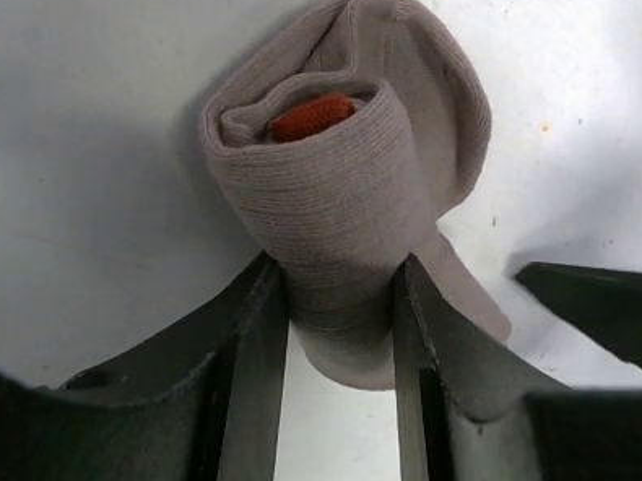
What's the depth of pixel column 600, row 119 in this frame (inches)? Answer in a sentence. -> Its depth is about 9.6 inches.
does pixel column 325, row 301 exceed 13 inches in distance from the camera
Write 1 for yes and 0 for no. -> 0
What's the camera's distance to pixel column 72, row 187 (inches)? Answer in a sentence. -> The depth is 5.2 inches.
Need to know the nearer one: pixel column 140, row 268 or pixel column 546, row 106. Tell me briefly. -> Pixel column 140, row 268, by the look of it.
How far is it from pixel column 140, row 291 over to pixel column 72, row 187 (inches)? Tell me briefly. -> 1.2 inches or so.
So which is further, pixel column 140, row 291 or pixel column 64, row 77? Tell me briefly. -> Pixel column 140, row 291.
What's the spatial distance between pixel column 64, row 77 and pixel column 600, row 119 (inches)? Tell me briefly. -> Best guess: 7.9 inches.
